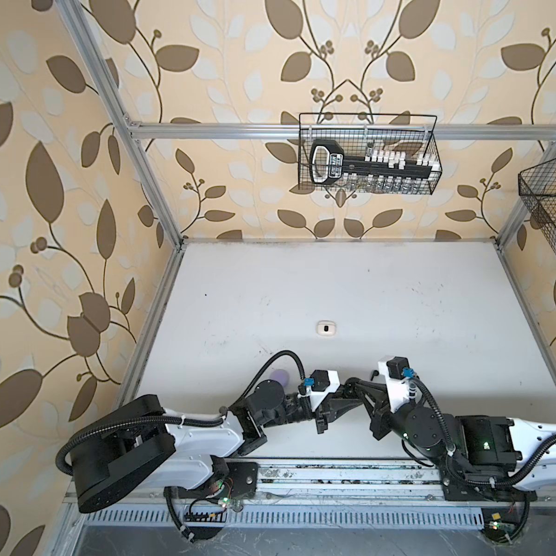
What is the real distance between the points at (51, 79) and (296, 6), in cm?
53.5
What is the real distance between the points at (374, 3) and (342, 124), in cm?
27.0
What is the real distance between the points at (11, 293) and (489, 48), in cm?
111.5
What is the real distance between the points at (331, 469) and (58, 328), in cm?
66.9
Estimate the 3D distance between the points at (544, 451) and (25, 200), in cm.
97.1
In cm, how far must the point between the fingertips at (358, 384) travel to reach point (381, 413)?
11.2
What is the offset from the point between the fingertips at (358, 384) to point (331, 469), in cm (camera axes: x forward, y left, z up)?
9.0, 5.2, -22.1
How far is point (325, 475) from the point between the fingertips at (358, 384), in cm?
25.1
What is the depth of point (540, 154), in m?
1.00
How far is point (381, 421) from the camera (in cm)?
58.6
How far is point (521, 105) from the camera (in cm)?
89.0
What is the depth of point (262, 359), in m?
0.72
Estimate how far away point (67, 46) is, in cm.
76.5
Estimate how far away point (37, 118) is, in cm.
67.3
